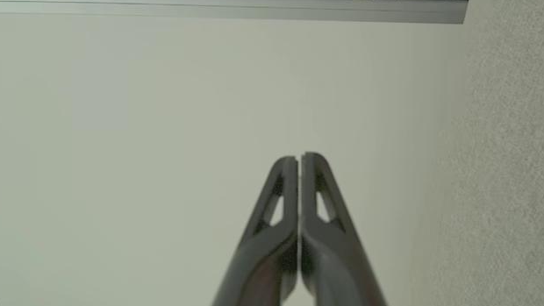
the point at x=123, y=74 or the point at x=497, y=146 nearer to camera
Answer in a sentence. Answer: The point at x=497, y=146 sits closer.
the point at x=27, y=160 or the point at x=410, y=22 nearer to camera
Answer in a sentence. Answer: The point at x=410, y=22 sits closer.
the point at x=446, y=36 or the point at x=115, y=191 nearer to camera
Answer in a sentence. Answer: The point at x=446, y=36 sits closer.
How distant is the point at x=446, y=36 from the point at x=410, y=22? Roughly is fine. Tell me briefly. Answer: ~7 cm
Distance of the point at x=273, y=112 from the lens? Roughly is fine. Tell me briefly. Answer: 73 cm, roughly.
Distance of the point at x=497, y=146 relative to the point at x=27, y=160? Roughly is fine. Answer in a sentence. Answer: They're about 77 cm apart.
